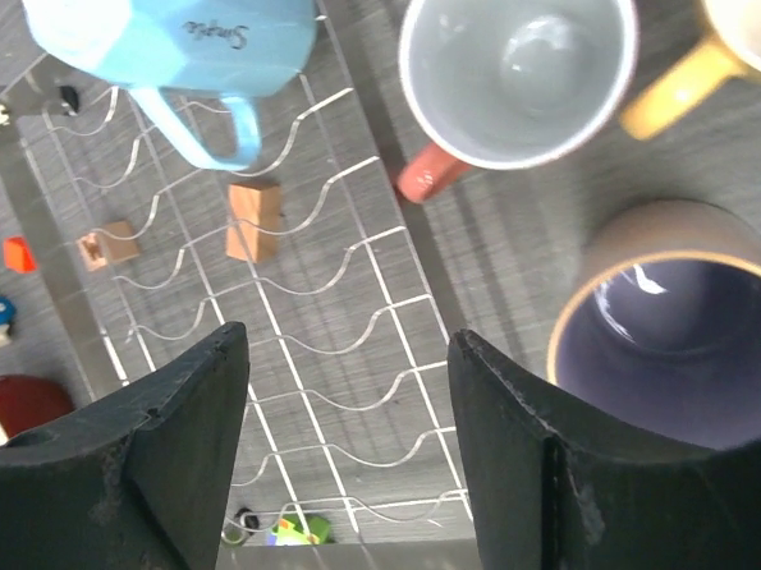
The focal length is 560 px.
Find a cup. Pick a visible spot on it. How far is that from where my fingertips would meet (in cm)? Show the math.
Where the fingertips would meet: at (346, 337), depth: about 14.9 cm
Cup: at (517, 45), depth: about 28.2 cm
Ahead = object depth - fingertip depth = 28.2 - 14.9 = 13.3 cm
Right of the fingertips: about 8.5 cm
Down from the fingertips: about -13.3 cm
Straight-line distance = sqrt(ahead^2 + right^2 + down^2) = sqrt(13.3^2 + 8.5^2 + (-13.3)^2) = 20.6 cm
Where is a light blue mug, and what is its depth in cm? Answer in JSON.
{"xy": [193, 26], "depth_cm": 21.4}
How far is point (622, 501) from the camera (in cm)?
5.3
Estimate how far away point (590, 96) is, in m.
0.259
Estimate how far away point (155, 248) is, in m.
0.443
